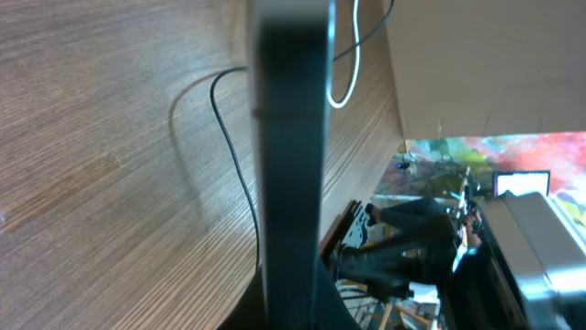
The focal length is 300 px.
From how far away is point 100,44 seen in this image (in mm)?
260

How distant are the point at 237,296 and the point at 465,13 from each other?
75.4 centimetres

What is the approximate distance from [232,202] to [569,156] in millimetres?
2533

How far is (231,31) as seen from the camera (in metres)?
0.376

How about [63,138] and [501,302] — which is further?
[63,138]

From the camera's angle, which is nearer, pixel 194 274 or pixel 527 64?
pixel 194 274

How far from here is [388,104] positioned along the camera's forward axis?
82.9 cm

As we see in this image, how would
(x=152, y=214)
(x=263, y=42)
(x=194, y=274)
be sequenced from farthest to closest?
(x=194, y=274)
(x=152, y=214)
(x=263, y=42)

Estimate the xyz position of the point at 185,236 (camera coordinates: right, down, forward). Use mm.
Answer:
(-121, 80, 332)

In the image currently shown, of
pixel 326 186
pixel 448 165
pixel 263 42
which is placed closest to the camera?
pixel 263 42

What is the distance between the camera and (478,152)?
7.346 feet

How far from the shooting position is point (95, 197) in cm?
26.0

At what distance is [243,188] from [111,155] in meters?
0.170

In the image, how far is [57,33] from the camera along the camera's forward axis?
0.236 m

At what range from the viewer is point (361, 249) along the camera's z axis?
0.204 meters

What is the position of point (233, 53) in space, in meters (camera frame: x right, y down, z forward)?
(-0.076, -0.142, 0.380)

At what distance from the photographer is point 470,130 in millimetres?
837

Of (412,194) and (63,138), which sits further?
(412,194)

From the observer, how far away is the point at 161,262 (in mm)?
310

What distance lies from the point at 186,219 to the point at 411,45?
723mm

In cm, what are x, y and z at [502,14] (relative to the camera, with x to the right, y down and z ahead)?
(45.7, -32.8, 64.2)

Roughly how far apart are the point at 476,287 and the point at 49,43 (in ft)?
1.151

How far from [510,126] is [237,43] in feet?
2.484
